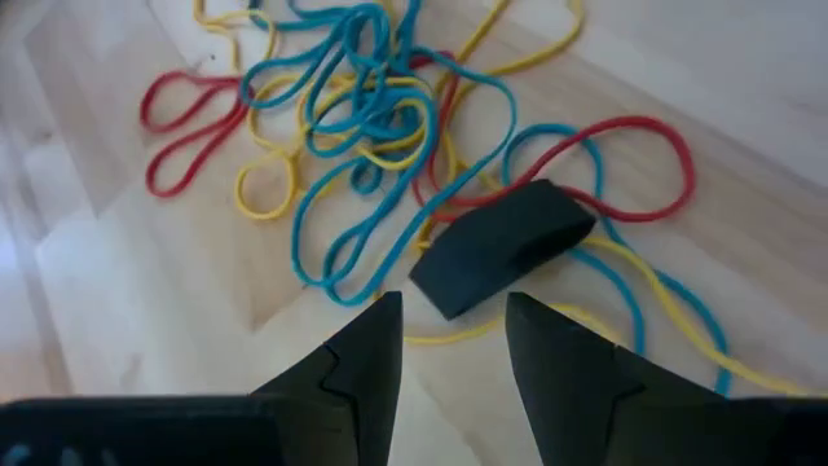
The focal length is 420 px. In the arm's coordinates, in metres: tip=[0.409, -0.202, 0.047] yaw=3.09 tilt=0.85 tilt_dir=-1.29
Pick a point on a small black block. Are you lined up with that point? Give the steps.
Small black block: at (505, 244)
Spot straight below the gripper: (479, 330)
Error right in the image ≈ 0.014 m
Error up in the image ≈ 0.018 m
Image right, in the arm's axes = (cos(yaw), sin(yaw)) = (cos(3.09), sin(3.09)) = (-0.999, 0.052)
Image up, in the arm's axes = (-sin(yaw), cos(yaw)) = (-0.052, -0.999)
Move = error right × image right + error up × image up = 0.014 × (-0.999, 0.052) + 0.018 × (-0.052, -0.999) = (-0.015, -0.017) m
Target = tip + move = (0.409, -0.202) + (-0.015, -0.017) = (0.394, -0.219) m
Distance to move = √((-0.015)² + (-0.017)²) = 0.023 m
Lined up (within 0.02 m)? 0.023 ≥ 0.02, so no
